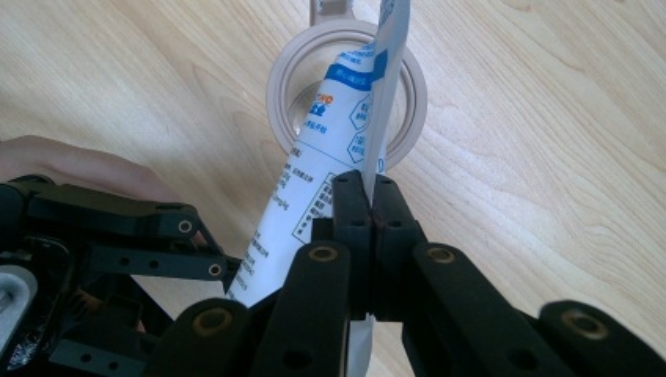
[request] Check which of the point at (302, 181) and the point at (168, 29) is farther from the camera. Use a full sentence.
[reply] Between the point at (302, 181) and the point at (168, 29), the object deeper in the scene is the point at (168, 29).
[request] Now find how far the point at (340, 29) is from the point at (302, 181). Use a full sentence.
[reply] Going straight from the point at (302, 181) to the point at (340, 29) covers 0.083 meters.
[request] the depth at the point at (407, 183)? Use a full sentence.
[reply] Relative to the camera, the point at (407, 183) sits at a depth of 0.261 meters.
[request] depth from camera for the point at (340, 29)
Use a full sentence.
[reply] The distance from the camera to the point at (340, 29) is 0.165 meters.
